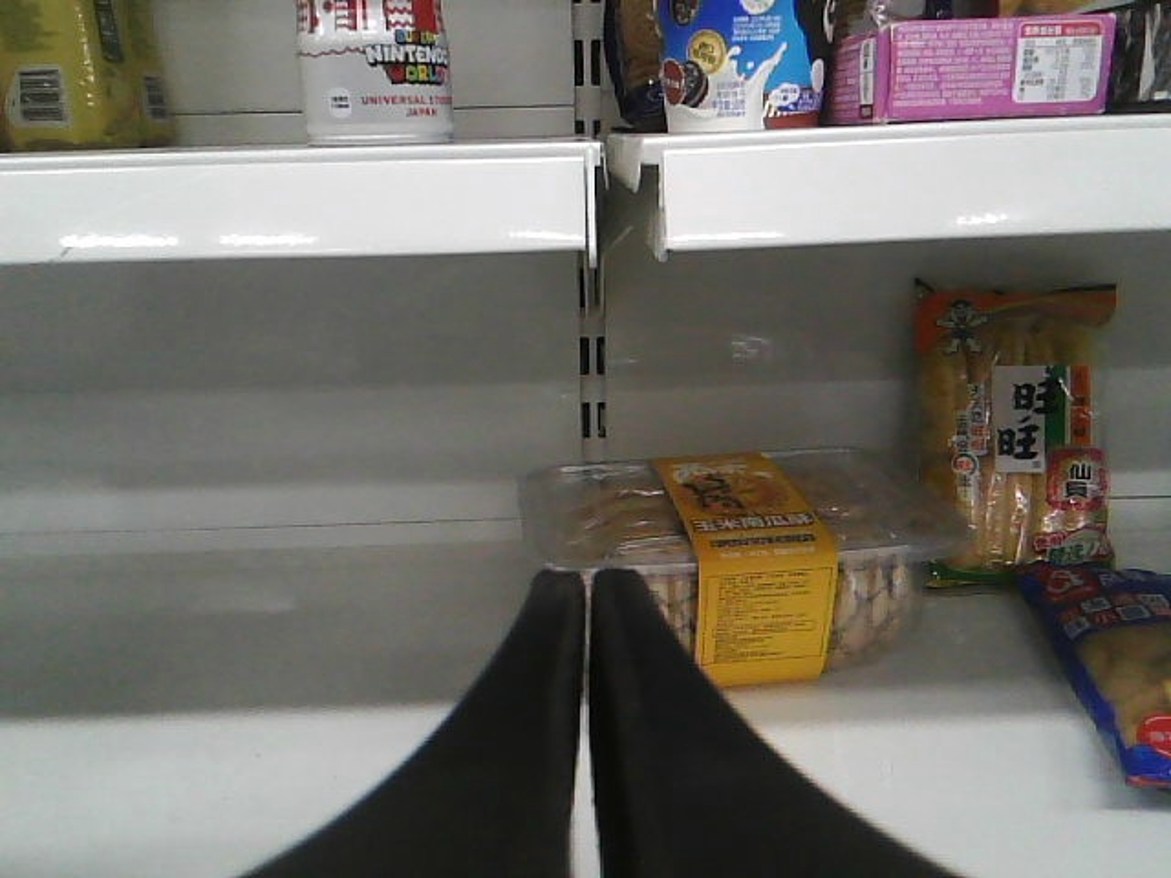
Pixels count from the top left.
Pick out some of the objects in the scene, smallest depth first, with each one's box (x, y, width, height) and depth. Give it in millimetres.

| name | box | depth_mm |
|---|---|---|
| white can | [298, 0, 156, 145] | 293 |
| pink box | [823, 13, 293, 111] | 325 |
| blue snack bag | [657, 0, 177, 134] | 358 |
| yellow can | [0, 0, 141, 150] | 463 |
| blue snack package | [1017, 563, 154, 225] | 486 |
| clear plastic food container | [520, 448, 444, 220] | 519 |
| orange snack bag | [915, 287, 201, 295] | 588 |

